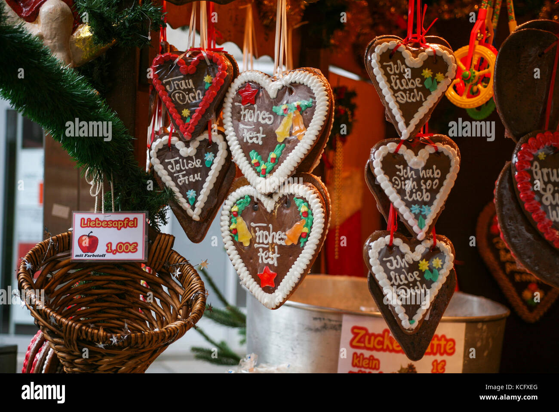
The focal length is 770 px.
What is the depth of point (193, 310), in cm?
123.0
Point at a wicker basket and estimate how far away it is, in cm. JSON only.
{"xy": [111, 304], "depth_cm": 135.3}
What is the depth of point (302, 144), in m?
1.249
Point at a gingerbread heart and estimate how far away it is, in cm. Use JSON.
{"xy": [275, 236], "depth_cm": 128.0}
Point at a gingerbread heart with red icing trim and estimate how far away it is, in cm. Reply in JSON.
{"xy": [192, 87], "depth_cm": 134.1}
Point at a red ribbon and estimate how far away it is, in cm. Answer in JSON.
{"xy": [391, 223], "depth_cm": 123.8}
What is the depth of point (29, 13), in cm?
132.9
